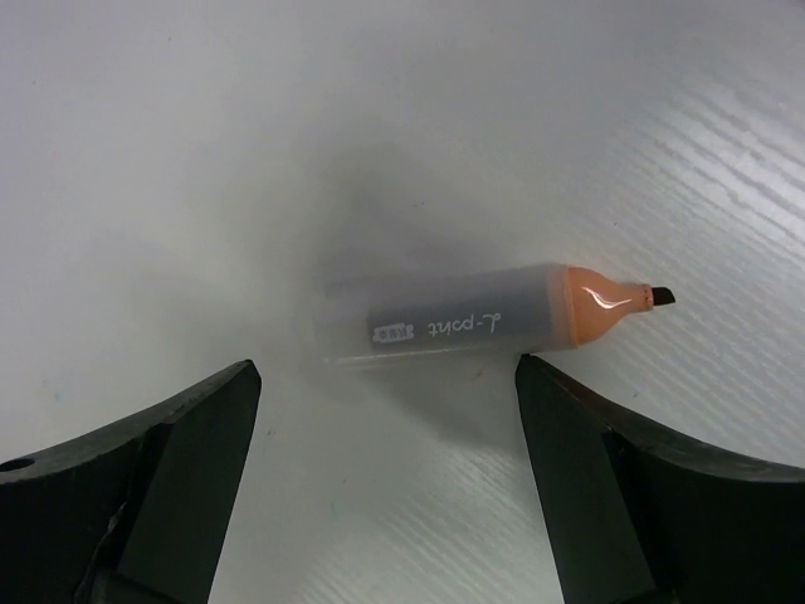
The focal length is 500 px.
Prompt: What's the fingertip-to-target distance if the target is the marker at x=544, y=307?
Options: 24 mm | 49 mm
Response: 49 mm

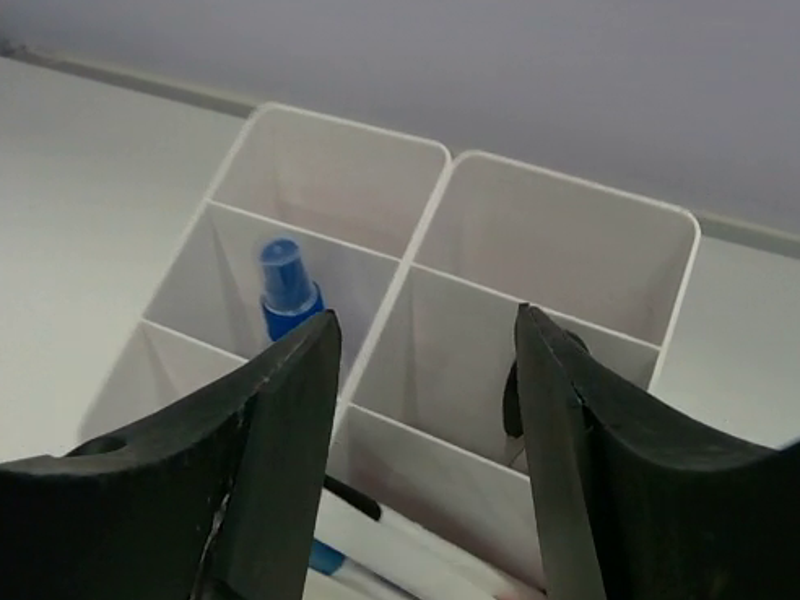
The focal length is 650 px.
Prompt: What's the fingertip-to-target distance if the target is the marker at x=378, y=547?
Options: 99 mm | 46 mm
Response: 99 mm

